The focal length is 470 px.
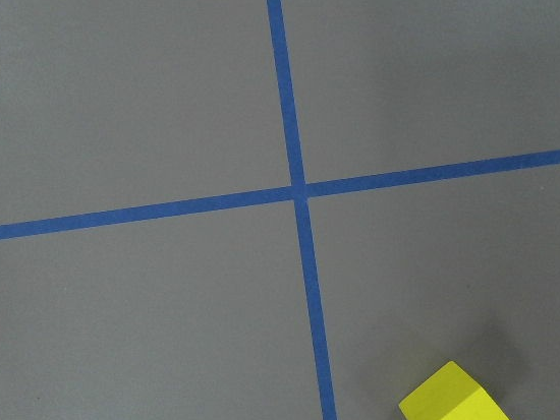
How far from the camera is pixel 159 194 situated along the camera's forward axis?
0.339 meters

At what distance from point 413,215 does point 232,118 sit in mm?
148

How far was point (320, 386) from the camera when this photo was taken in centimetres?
34.6

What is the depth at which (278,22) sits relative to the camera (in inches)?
13.31

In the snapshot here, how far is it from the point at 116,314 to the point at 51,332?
1.96 inches

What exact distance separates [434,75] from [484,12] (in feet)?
0.187

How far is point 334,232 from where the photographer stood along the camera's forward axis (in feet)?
1.127

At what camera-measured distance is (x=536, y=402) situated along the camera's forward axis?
1.156 feet

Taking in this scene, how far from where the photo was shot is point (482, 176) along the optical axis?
346 millimetres

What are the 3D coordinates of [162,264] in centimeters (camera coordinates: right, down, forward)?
(-8.5, 4.0, 34.0)

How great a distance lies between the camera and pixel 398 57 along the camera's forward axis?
0.341 meters

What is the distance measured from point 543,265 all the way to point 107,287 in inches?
12.46

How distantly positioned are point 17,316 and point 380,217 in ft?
0.899

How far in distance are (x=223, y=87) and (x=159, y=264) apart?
13.6 centimetres

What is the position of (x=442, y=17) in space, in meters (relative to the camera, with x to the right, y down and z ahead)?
(0.115, -0.137, 0.342)

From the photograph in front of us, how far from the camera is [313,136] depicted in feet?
1.119

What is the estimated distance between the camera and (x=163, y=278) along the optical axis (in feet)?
1.117

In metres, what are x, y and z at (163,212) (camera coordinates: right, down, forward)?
(-0.084, 0.001, 0.339)
